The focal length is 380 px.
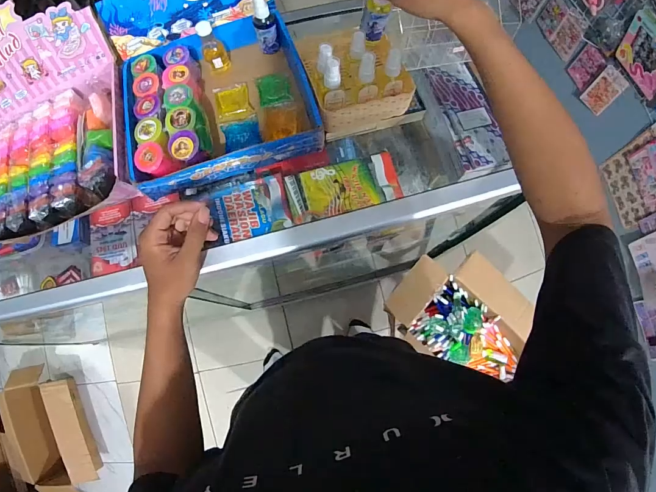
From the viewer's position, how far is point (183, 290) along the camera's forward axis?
0.40 m

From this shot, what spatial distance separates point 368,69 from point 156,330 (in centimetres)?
40.4

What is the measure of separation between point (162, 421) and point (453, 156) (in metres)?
0.64

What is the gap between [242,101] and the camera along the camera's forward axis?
19.37 inches

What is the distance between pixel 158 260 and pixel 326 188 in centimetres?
35.8

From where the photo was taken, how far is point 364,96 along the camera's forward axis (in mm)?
459

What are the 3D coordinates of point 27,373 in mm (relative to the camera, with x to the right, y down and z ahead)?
(-1272, 596, 1181)

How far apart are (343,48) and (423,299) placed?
639mm

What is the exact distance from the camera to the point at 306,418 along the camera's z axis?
22.90 inches

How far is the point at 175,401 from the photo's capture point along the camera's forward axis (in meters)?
0.40

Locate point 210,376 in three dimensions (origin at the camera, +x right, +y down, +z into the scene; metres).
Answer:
(-0.466, 0.543, 1.423)

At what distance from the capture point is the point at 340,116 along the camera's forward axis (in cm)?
45.5

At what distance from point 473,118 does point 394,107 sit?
0.26m

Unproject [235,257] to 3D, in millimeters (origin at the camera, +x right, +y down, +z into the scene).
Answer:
(-117, 15, 465)

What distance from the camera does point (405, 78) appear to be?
45.7 cm

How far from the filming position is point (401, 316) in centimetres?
89.5

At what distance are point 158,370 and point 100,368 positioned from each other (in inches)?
52.79

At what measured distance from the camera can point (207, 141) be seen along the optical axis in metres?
0.44
